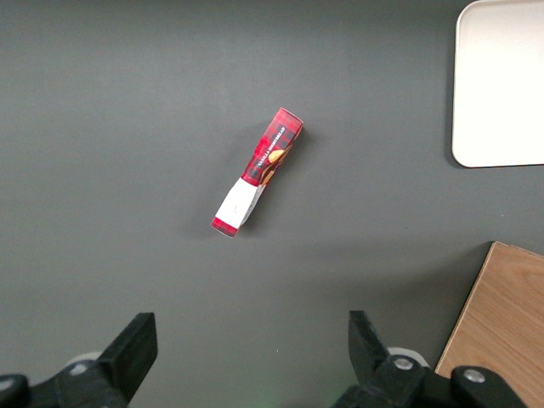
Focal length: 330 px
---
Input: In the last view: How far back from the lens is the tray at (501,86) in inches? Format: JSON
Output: {"answer_in": 21.6}
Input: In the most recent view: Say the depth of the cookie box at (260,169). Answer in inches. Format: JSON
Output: {"answer_in": 19.5}
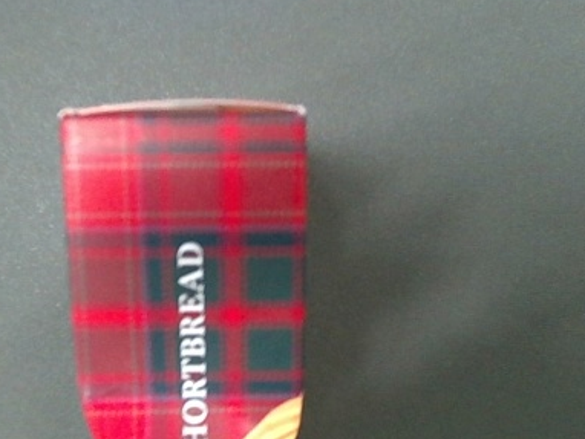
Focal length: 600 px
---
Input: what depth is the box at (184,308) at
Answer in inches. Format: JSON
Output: {"answer_in": 3.6}
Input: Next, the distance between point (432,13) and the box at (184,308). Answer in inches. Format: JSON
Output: {"answer_in": 5.7}
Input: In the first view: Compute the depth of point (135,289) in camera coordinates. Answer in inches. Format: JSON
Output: {"answer_in": 25.3}
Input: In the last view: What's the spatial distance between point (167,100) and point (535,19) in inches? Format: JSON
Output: {"answer_in": 4.7}
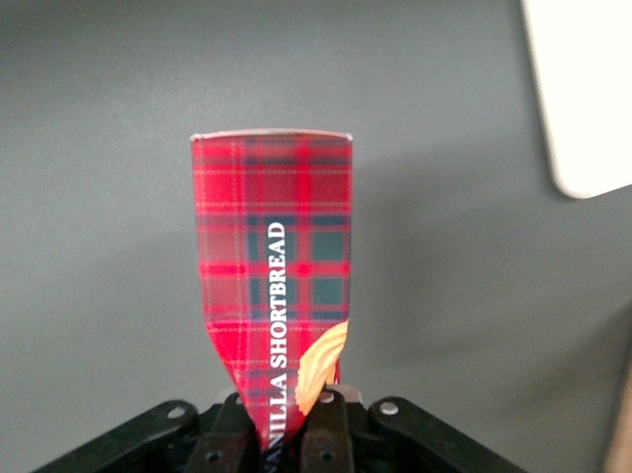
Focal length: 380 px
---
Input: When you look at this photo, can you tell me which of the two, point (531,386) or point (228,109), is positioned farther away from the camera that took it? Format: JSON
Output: {"answer": "point (531,386)"}
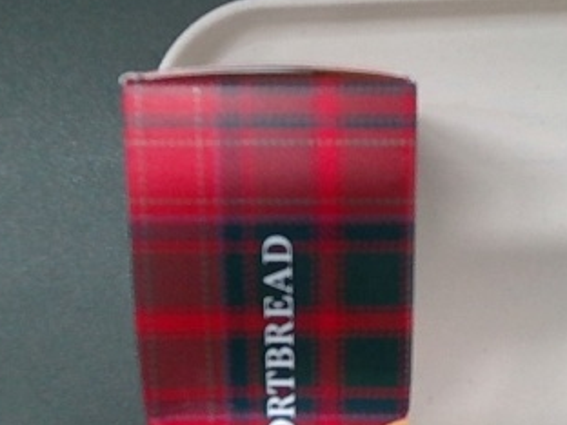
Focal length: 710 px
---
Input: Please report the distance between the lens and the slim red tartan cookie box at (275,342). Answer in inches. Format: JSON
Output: {"answer_in": 3.9}
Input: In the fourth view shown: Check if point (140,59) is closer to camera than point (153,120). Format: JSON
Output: {"answer": false}
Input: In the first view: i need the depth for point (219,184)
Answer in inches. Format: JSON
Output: {"answer_in": 23.7}
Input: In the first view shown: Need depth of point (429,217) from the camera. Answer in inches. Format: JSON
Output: {"answer_in": 23.2}
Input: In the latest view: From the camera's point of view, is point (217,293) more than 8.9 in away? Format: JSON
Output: {"answer": false}
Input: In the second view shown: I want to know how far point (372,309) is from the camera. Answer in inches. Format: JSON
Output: {"answer_in": 7.8}
